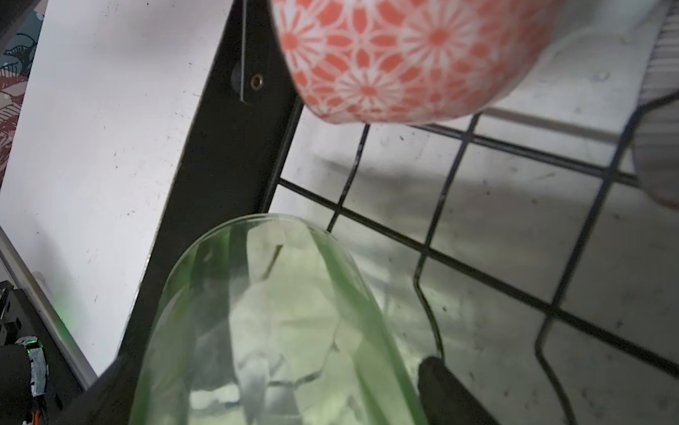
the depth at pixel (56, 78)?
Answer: Maybe 342 mm.
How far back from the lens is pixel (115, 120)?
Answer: Around 273 mm.
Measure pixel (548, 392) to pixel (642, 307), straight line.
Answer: It comes to 36 mm.
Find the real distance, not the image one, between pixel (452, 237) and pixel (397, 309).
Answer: Roughly 34 mm.
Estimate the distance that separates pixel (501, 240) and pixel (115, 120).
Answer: Just about 292 mm.
